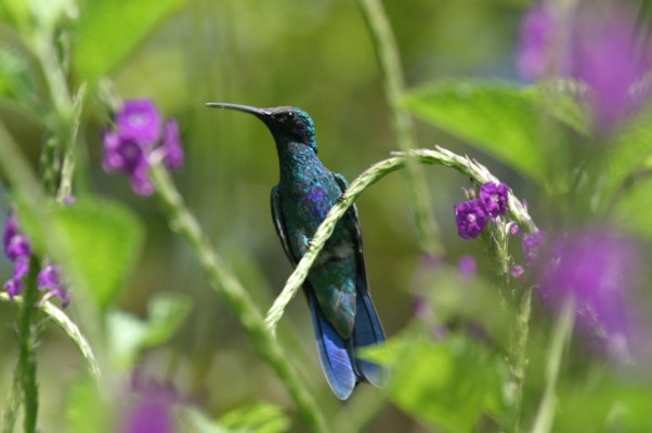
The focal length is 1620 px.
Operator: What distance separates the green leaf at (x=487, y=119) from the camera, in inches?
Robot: 18.5 in
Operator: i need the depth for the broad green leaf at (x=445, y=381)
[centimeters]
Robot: 41.6 cm
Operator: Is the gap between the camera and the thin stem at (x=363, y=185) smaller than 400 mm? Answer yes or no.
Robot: No
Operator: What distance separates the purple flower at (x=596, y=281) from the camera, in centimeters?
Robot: 39.7 cm
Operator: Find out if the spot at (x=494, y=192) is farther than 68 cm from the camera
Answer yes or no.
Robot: No
